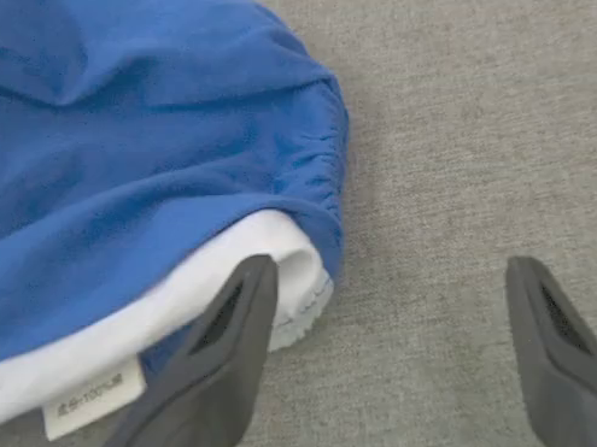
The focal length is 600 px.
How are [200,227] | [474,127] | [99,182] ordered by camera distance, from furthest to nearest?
[474,127] → [99,182] → [200,227]

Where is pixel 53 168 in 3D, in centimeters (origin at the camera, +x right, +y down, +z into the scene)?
(-5.7, -1.3, 14.9)

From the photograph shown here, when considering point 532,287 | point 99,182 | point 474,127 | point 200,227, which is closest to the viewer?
point 532,287

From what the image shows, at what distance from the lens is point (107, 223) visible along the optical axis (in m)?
0.140

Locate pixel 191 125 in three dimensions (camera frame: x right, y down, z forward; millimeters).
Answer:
(-27, -25, 158)

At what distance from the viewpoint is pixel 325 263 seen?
0.472 ft

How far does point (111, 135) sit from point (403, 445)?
10.3 centimetres

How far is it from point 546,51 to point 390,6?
0.202 feet

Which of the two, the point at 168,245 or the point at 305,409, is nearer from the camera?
the point at 168,245

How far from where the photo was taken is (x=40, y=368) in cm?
12.9

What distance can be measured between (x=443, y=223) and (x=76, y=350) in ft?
0.305

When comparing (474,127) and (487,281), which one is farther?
(474,127)

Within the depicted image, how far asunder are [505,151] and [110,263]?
108 millimetres

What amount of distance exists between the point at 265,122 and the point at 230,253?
1.90 inches

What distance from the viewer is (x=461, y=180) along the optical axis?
16.5 centimetres

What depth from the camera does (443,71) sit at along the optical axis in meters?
0.187

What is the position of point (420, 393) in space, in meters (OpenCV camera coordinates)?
(0.030, 0.042, 0.145)

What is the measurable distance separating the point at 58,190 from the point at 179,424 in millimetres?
90

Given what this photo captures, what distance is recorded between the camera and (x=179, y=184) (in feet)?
0.470

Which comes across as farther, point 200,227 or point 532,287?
point 200,227

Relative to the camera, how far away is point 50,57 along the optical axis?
15.3cm

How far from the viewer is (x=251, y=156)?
0.521 ft

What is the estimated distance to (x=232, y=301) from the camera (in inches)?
3.87
